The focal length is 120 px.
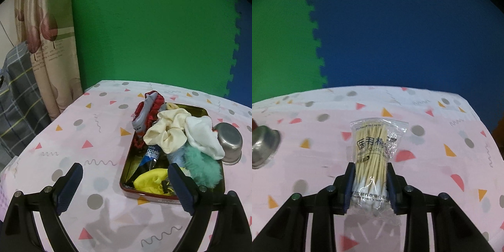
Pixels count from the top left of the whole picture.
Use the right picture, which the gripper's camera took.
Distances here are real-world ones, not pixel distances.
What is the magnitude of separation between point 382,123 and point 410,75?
12.08 inches

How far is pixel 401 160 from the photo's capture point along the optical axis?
0.195m

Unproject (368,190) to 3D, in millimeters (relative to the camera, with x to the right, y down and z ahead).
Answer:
(-7, 52, 86)

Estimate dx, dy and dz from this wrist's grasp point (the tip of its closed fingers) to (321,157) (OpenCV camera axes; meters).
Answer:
(-0.092, 0.011, 0.065)

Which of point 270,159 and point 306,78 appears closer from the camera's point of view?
point 270,159

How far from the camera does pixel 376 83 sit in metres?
0.399

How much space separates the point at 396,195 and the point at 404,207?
11mm

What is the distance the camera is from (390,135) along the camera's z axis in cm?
13.8

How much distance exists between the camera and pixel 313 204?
57 millimetres

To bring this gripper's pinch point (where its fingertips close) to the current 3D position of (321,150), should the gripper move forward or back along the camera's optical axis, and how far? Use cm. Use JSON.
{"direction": "forward", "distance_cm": 7.6}

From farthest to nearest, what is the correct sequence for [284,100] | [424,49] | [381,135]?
[284,100], [424,49], [381,135]

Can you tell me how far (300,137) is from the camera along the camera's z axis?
0.224 metres

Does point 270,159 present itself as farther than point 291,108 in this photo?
No

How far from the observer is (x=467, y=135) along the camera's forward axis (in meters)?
0.243

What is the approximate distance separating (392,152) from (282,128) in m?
0.299

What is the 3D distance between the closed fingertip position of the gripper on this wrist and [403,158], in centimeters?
8.8

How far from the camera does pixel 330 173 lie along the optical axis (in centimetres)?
17.1

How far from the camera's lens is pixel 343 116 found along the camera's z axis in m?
0.278

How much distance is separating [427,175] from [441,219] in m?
0.131

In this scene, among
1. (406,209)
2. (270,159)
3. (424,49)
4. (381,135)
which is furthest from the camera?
(424,49)

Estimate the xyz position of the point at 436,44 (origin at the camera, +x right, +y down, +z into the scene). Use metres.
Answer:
(0.198, -0.273, 0.290)

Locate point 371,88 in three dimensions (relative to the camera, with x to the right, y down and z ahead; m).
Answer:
(-0.021, -0.124, 0.382)

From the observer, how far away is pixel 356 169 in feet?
0.338

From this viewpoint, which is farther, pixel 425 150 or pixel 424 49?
pixel 424 49

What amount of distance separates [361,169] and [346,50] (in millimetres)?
373

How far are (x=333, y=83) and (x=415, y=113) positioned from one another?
31.0 centimetres

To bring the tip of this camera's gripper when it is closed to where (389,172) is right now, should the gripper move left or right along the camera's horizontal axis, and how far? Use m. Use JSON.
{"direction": "right", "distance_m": 0.019}
